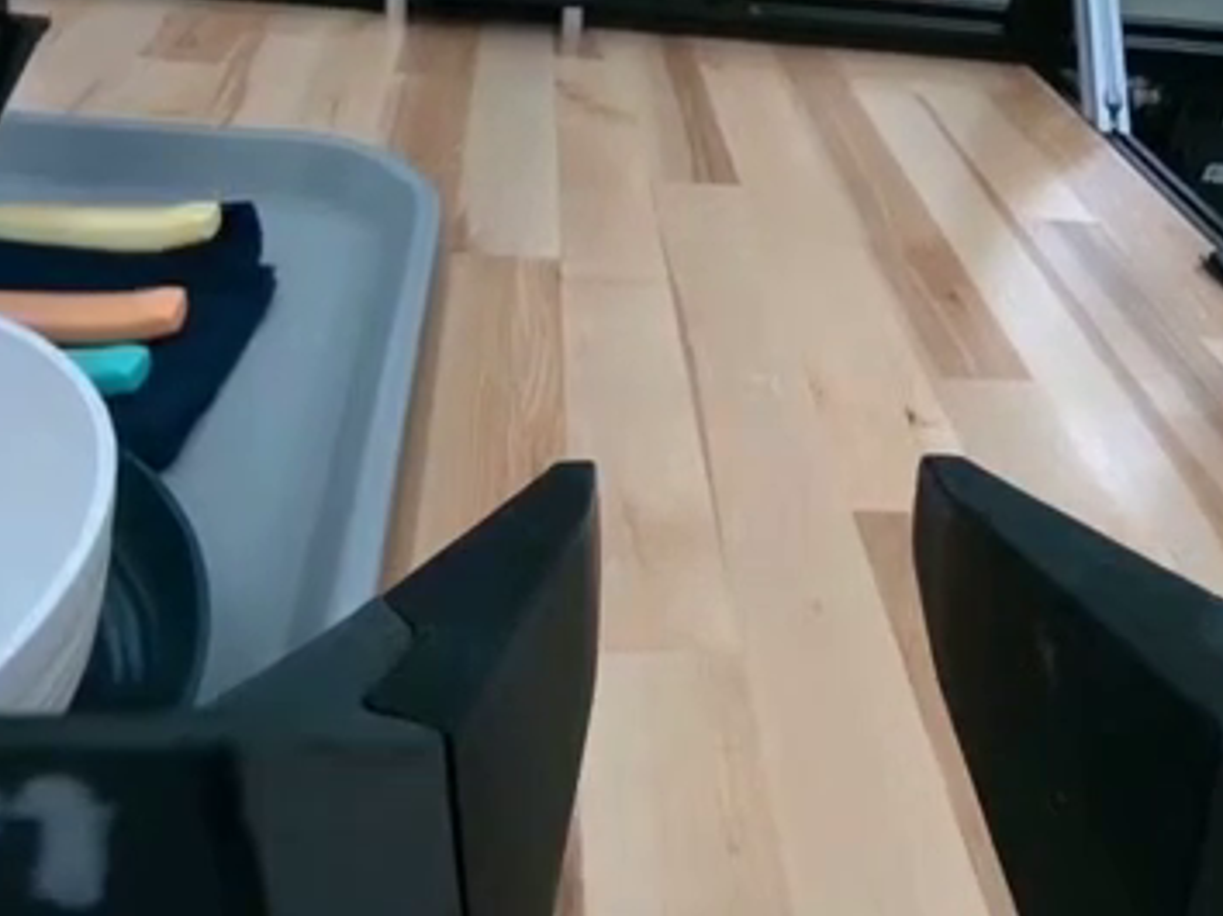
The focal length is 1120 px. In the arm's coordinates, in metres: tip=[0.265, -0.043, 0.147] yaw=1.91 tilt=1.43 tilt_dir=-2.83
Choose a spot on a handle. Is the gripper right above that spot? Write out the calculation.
Handle: pixel (74, 226)
Where the gripper would land: below the picture
Offset right in the picture ≈ -0.205 m
Offset up in the picture ≈ 0.272 m
Picture right, in the arm's axes = (cos(yaw), sin(yaw)) = (cos(1.91), sin(1.91)) = (-0.333, 0.943)
Picture up, in the arm's axes = (-sin(yaw), cos(yaw)) = (-0.943, -0.333)
Move = offset right · picture right + offset up · picture up = -0.205 · (-0.333, 0.943) + 0.272 · (-0.943, -0.333) = (-0.188, -0.284) m
Goal = tip + move = (0.265, -0.043) + (-0.188, -0.284) = (0.077, -0.327) m
Distance to move = √((-0.188)² + (-0.284)²) = 0.341 m
Lined up (within 0.02 m)? 0.341 ≥ 0.02, so no
